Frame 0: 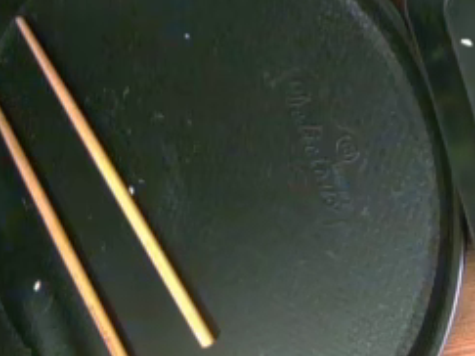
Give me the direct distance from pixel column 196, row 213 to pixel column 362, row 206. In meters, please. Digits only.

0.106

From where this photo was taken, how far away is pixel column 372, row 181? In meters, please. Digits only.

0.333

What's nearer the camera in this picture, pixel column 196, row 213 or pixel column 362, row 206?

pixel column 362, row 206

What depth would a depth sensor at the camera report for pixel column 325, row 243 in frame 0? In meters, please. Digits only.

0.351

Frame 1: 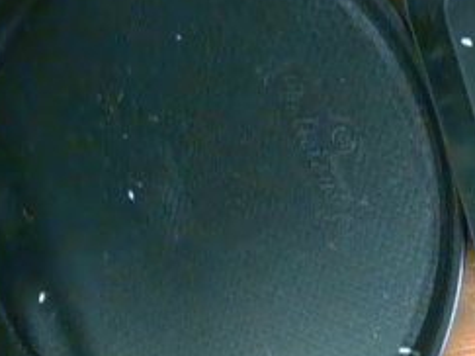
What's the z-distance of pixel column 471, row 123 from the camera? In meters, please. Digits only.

0.302

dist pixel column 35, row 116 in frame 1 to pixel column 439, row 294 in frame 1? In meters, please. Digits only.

0.286

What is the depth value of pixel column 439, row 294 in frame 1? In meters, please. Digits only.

0.315

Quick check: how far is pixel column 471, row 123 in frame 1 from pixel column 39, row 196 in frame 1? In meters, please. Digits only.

0.291

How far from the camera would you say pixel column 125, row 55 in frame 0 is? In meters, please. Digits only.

0.405

